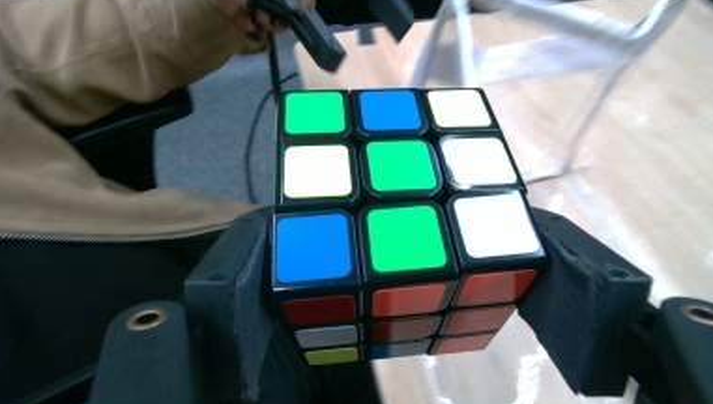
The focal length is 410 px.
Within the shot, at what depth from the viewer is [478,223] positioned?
0.277 ft

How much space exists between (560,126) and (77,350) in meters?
0.47

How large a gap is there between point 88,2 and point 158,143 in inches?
39.40

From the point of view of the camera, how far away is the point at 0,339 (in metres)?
0.20

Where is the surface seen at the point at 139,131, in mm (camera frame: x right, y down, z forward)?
(-228, -74, 428)

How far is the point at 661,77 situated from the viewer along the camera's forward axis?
19.31 inches

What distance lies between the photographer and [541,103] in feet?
1.52

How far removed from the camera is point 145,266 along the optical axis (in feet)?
1.00

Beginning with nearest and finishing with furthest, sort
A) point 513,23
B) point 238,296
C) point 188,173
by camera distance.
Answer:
point 238,296 < point 513,23 < point 188,173

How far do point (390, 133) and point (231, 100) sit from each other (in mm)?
1398

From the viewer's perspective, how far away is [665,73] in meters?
0.49

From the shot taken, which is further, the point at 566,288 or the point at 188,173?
the point at 188,173

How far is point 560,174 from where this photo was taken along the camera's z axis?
40.0cm

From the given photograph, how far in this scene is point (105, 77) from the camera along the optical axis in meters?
0.37

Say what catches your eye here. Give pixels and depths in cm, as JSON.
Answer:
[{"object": "tan sleeve", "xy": [85, 100], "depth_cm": 37.9}]

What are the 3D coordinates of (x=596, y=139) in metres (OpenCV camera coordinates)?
(0.255, -0.067, 0.429)

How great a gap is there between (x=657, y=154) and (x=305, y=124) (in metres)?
0.46

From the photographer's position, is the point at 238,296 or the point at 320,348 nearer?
the point at 238,296
